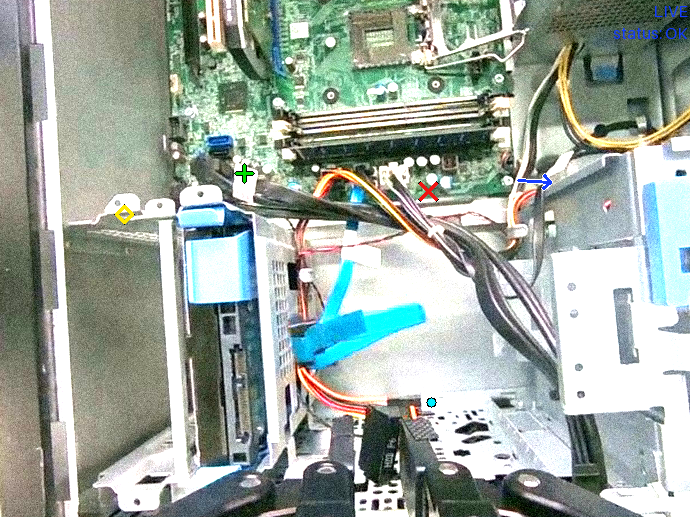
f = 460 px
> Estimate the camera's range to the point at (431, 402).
32.7 cm
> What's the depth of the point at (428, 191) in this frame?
31.9 cm
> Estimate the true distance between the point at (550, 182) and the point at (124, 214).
21.3 cm
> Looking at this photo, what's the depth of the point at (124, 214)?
19.3 cm
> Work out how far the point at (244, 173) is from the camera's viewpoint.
25.5 cm
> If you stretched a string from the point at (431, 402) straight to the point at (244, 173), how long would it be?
20.6 cm
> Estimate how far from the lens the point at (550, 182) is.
24.5 cm
